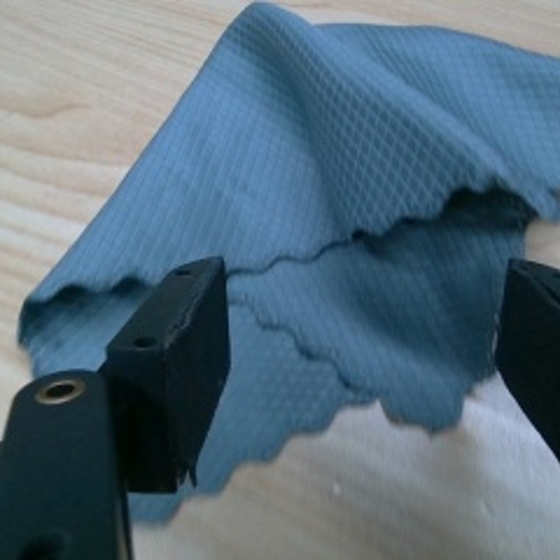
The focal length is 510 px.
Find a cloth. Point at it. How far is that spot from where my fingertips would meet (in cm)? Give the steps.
Where the fingertips would meet: pixel (363, 319), depth ≈ 11.2 cm
Cloth: pixel (332, 199), depth ≈ 14.7 cm
Ahead = object depth − fingertip depth = 14.7 − 11.2 = 3.5 cm
Right of the fingertips ≈ -0.6 cm
Down from the fingertips ≈ -3.2 cm
Distance = √(ahead² + right² + down²) = √(3.5² + (-0.6)² + (-3.2)²) = 4.8 cm
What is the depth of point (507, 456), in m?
0.116
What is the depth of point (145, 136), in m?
0.172
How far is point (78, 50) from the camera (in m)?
0.198
